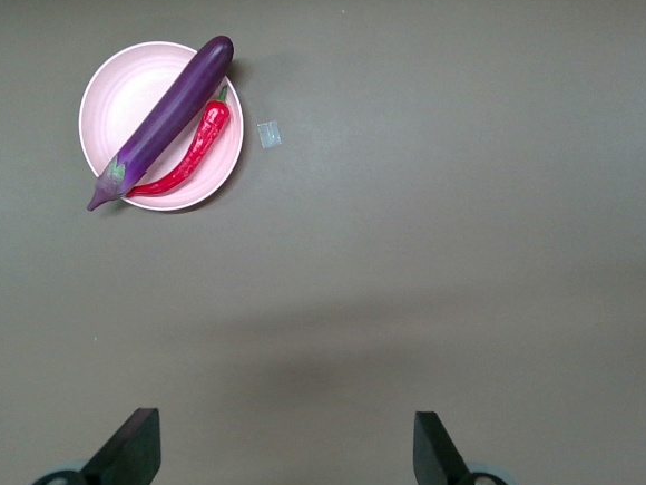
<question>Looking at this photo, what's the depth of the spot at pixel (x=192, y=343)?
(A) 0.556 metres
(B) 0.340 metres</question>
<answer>(A) 0.556 metres</answer>
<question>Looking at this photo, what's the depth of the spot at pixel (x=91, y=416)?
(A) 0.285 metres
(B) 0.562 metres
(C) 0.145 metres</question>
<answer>(B) 0.562 metres</answer>
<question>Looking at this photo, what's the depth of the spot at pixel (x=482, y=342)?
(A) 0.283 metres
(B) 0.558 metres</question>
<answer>(B) 0.558 metres</answer>
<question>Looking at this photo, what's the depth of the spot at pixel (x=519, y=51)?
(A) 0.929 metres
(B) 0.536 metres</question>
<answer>(B) 0.536 metres</answer>
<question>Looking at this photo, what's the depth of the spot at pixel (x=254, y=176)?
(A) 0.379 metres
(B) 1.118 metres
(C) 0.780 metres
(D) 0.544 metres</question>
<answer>(D) 0.544 metres</answer>
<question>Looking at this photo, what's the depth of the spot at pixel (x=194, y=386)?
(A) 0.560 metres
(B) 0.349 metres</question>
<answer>(A) 0.560 metres</answer>
